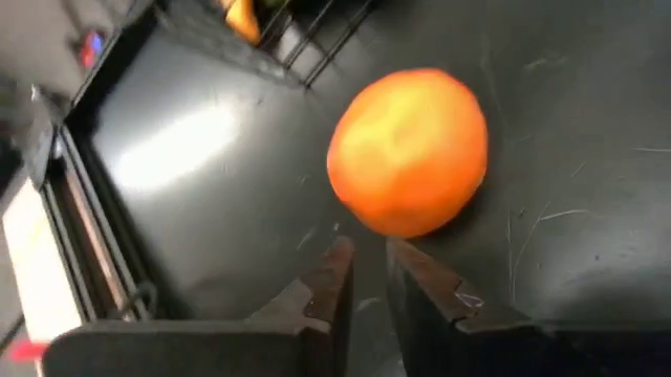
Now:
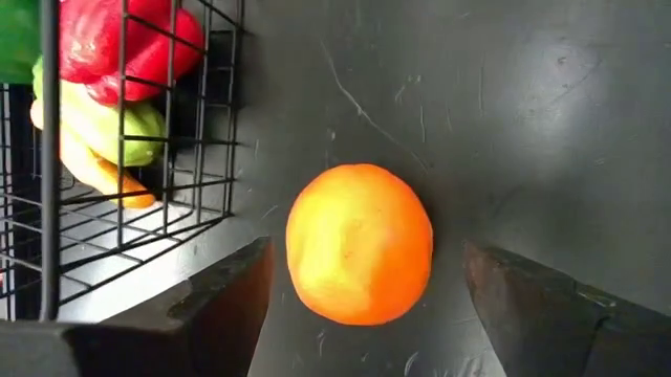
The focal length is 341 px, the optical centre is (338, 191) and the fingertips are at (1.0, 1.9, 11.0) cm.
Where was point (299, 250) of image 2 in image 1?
[357, 113]
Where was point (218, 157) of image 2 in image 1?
[333, 34]
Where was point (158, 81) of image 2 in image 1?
out of view
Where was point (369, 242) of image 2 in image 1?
[425, 133]
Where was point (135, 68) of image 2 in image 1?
out of view
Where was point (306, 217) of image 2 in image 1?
[379, 92]
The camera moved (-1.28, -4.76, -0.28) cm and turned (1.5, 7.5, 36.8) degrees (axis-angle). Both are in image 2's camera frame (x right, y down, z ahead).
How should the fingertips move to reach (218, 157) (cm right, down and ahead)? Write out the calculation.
Same point in image 1: (333, 34)
Lens distortion: small
With the camera's turn undone = (333, 34) rotated by (-1.5, -7.5, -36.8) degrees = (199, 89)
Shift in y = 89 − 157 = -68 px
Pixels from centre = 89 − 191 = -102 px
Depth = (focal length × move down − pixels from centre × move ahead) / shift = (341 × (-4.76) − (-102) × (-0.28)) / (-68) = (-1623.16 − 28.56) / (-68) = -1651.72 / (-68) = 24.3 cm
Right of the camera = (x − centre x) × depth / focal length = (218 − 338) × 24.3 / 341 = -8.6 cm
Down from the camera = (y − centre y) × depth / focal length = (157 − 191) × 24.3 / 341 = -2.4 cm
Offset = (right, down, depth) − fingertips = (-8.6, -2.4, 24.3) − (1.0, 1.9, 11.0) = (-9.6, -4.3, 13.3) cm
Would closing now pinch that exact spot? no
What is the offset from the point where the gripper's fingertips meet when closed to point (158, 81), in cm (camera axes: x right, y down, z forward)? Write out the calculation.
Same point in image 1: out of view, so can't triangulate
Depth by eye ≈ 20.5 cm
Right of the camera = (x − centre x) × depth / focal length = (158 − 338) × 20.5 / 341 = -10.8 cm
Down from the camera = (y − centre y) × depth / focal length = (81 − 191) × 20.5 / 341 = -6.6 cm
Offset = (right, down, depth) − fingertips = (-10.8, -6.6, 20.5) − (1.0, 1.9, 11.0) = (-11.8, -8.5, 9.5) cm
Would closing now pinch that exact spot? no
